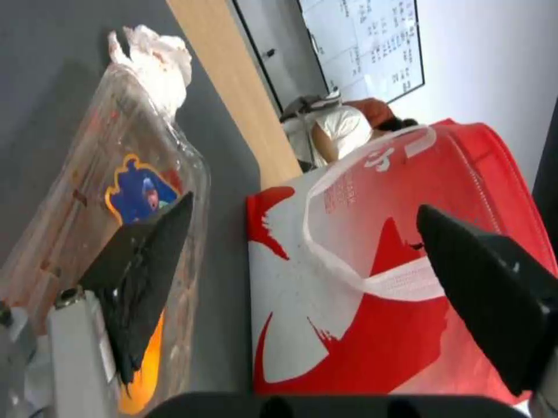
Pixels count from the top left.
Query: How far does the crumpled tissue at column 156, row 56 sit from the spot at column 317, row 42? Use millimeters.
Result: 2991 mm.
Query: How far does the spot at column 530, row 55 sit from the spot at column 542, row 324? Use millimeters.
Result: 3781 mm.
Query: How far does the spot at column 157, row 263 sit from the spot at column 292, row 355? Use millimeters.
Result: 211 mm.
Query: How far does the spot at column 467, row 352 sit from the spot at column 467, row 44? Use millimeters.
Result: 3290 mm.
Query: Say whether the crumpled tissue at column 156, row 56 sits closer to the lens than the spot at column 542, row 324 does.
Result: Nope.
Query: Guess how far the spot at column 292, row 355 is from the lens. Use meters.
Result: 0.272 m.
